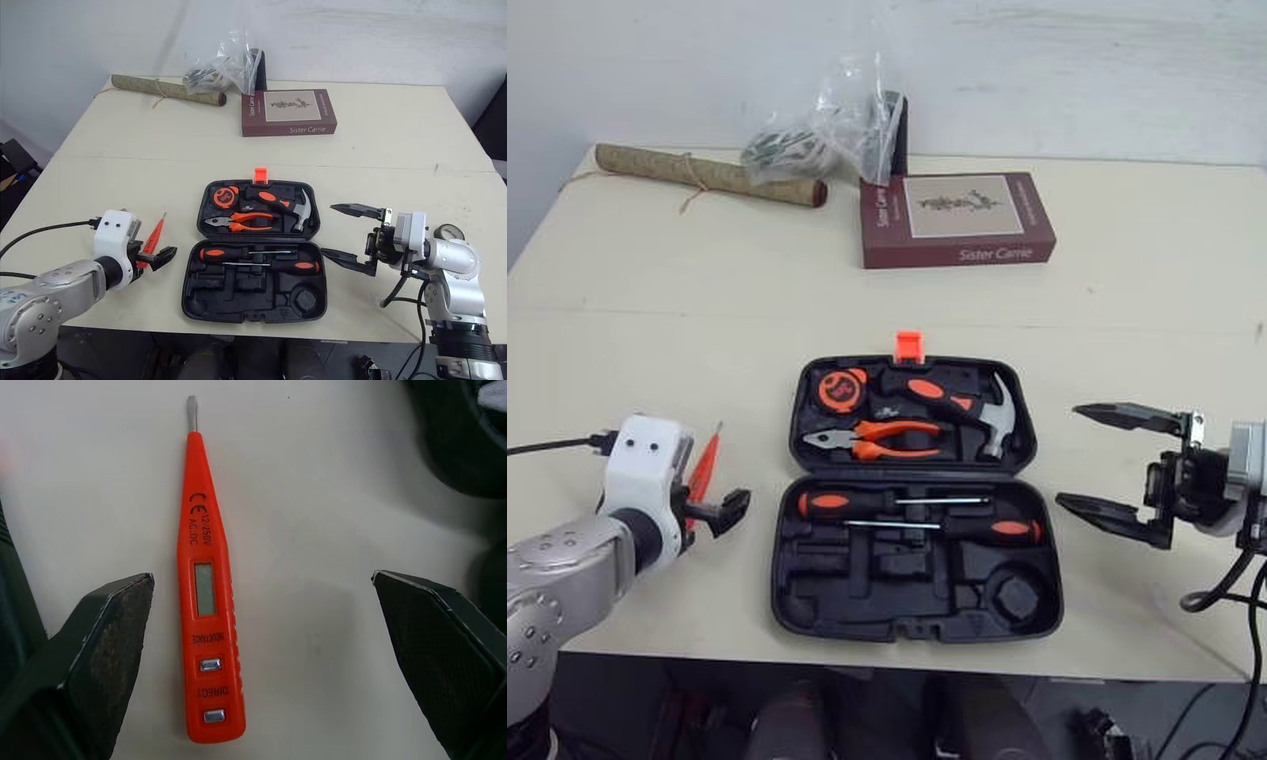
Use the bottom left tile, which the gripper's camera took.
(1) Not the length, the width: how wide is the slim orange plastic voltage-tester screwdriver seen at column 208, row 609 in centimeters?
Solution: The slim orange plastic voltage-tester screwdriver seen at column 208, row 609: about 1.7 cm.
